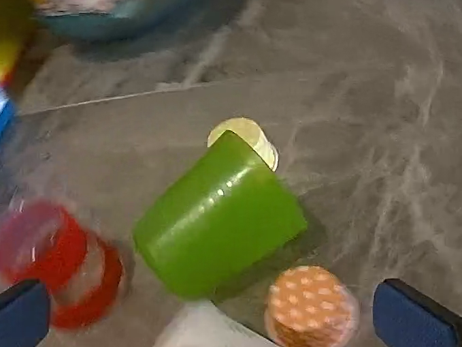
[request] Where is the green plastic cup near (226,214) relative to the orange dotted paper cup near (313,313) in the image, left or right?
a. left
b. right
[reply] a.
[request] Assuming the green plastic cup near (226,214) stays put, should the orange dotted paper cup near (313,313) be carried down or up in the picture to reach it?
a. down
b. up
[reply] b.
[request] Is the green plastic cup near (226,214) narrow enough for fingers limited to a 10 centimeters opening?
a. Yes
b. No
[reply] a.
